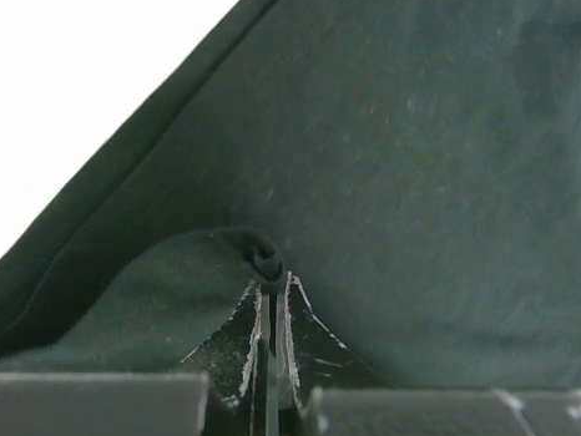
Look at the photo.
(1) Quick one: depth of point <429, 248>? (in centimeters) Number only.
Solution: 26.4
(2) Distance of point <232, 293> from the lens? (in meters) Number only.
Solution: 0.179
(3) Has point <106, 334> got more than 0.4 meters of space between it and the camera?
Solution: No.
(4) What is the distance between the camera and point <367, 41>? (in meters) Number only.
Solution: 0.175
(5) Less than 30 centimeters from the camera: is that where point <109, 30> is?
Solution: Yes.
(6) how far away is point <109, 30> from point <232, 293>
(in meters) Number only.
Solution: 0.096
